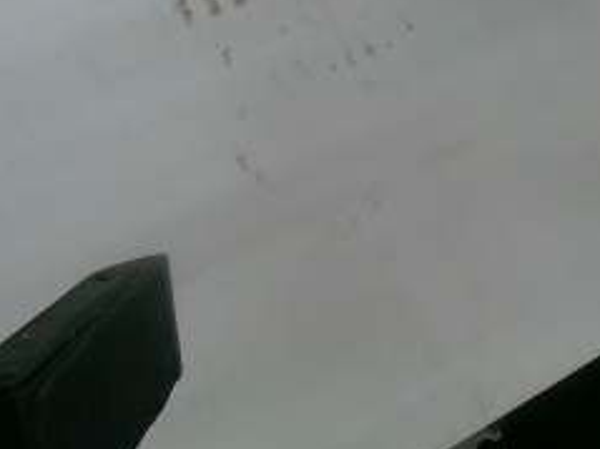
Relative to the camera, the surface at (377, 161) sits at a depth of 24.8 centimeters.
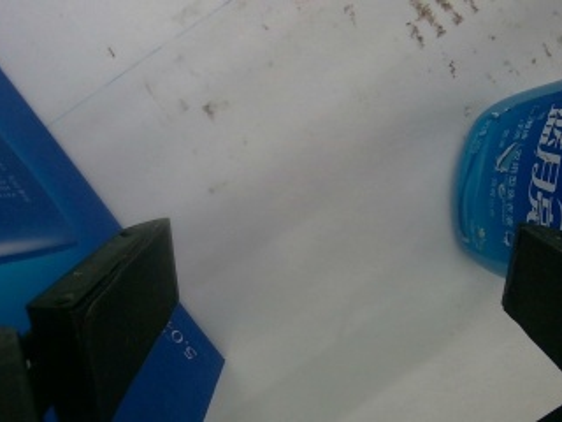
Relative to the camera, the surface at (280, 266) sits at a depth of 21.2 centimeters.
